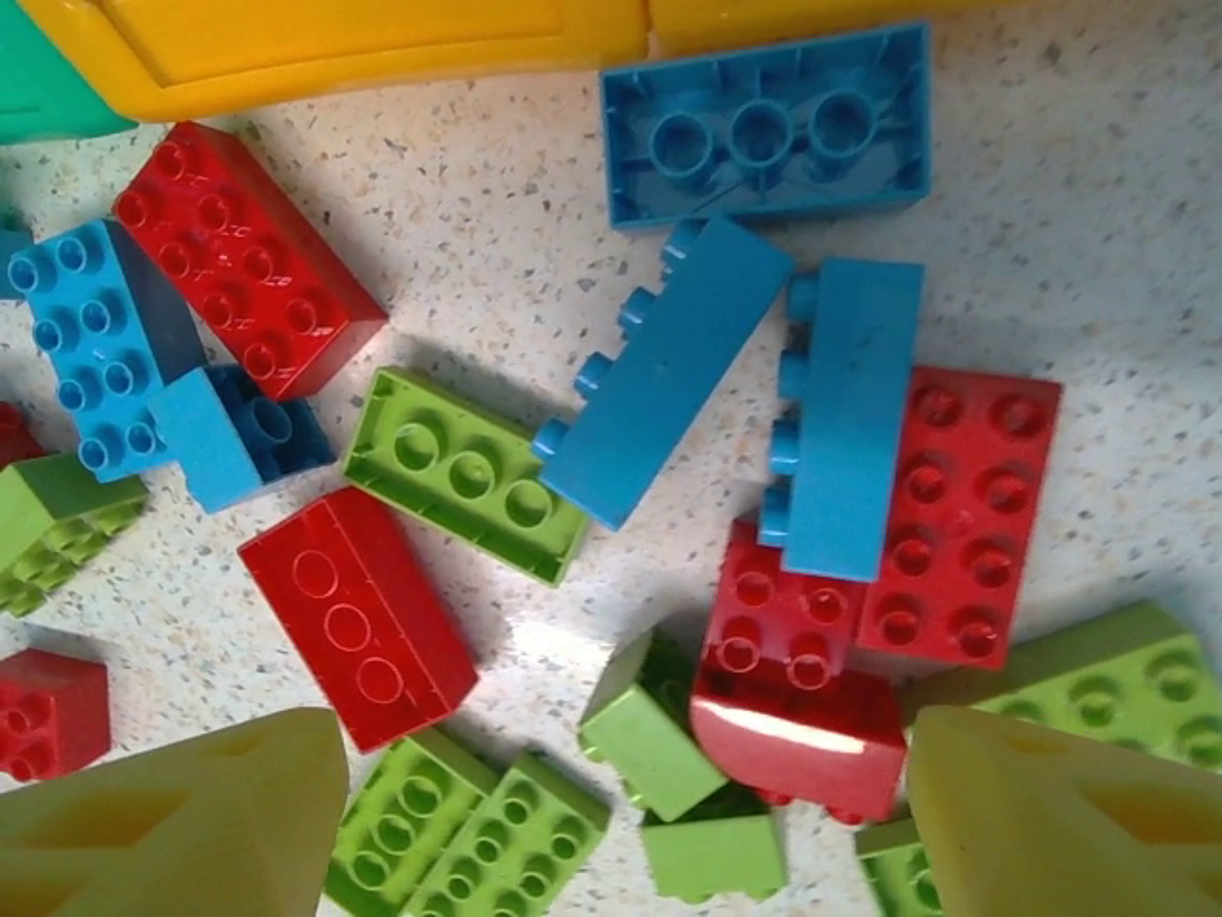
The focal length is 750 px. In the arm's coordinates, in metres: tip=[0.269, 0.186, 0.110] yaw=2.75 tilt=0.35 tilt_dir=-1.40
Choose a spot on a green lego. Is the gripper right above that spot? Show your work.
Green lego: pixel (430, 453)
Where the gripper would land: (700, 539)
Error right in the image ~ -0.068 m
Error up in the image ~ 0.023 m
Image right, in the arm's axes = (cos(yaw), sin(yaw)) = (cos(2.75), sin(2.75)) = (-0.924, 0.382)
Image up, in the arm's axes = (-sin(yaw), cos(yaw)) = (-0.382, -0.924)
Move = error right * image right + error up * image up = -0.068 * (-0.924, 0.382) + 0.023 * (-0.382, -0.924) = (0.054, -0.047) m
New position = tip + move = (0.269, 0.186) + (0.054, -0.047) = (0.323, 0.139) m
Length of the move = sqrt(0.054**2 + (-0.047)**2) = 0.072 m
Lined up (within 0.02 m)? 0.072 >= 0.02, so no
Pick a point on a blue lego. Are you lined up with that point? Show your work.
Blue lego: pixel (684, 333)
Where the gripper would land: (700, 539)
Error right in the image ~ -0.001 m
Error up in the image ~ 0.052 m
Image right, in the arm's axes = (cos(yaw), sin(yaw)) = (cos(2.75), sin(2.75)) = (-0.924, 0.382)
Image up, in the arm's axes = (-sin(yaw), cos(yaw)) = (-0.382, -0.924)
Move = error right * image right + error up * image up = -0.001 * (-0.924, 0.382) + 0.052 * (-0.382, -0.924) = (-0.019, -0.048) m
New position = tip + move = (0.269, 0.186) + (-0.019, -0.048) = (0.250, 0.138) m
Length of the move = sqrt((-0.019)**2 + (-0.048)**2) = 0.052 m
Lined up (within 0.02 m)? 0.052 >= 0.02, so no
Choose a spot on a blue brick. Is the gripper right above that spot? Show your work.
Blue brick: pixel (804, 128)
Where the gripper would land: (700, 539)
Error right in the image ~ 0.023 m
Error up in the image ~ 0.092 m
Image right, in the arm's axes = (cos(yaw), sin(yaw)) = (cos(2.75), sin(2.75)) = (-0.924, 0.382)
Image up, in the arm's axes = (-sin(yaw), cos(yaw)) = (-0.382, -0.924)
Move = error right * image right + error up * image up = 0.023 * (-0.924, 0.382) + 0.092 * (-0.382, -0.924) = (-0.056, -0.076) m
New position = tip + move = (0.269, 0.186) + (-0.056, -0.076) = (0.213, 0.110) m
Length of the move = sqrt((-0.056)**2 + (-0.076)**2) = 0.094 m
Lined up (within 0.02 m)? 0.094 >= 0.02, so no
